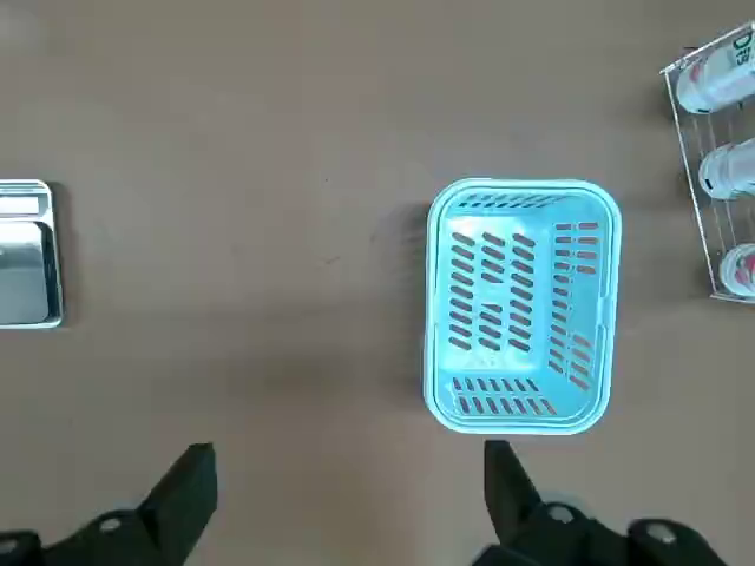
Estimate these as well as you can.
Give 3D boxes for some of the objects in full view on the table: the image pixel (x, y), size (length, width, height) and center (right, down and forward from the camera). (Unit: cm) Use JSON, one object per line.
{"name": "light blue plastic basket", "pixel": [523, 276], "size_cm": [27.1, 20.1, 14.9], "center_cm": [15.5, 2.1, 56.0]}

